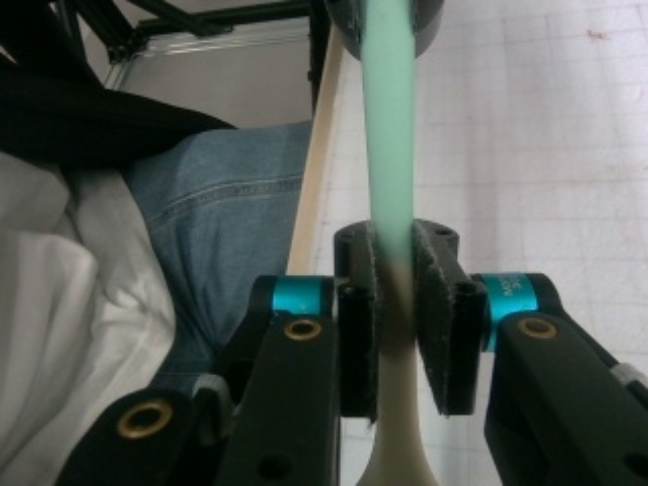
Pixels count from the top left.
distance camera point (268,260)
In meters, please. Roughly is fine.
0.33m
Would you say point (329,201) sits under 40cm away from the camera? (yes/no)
yes
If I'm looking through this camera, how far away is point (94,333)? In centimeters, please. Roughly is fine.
28cm
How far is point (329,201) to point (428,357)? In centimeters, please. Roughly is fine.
15cm
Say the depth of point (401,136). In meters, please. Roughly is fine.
0.09m
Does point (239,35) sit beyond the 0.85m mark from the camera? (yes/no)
yes
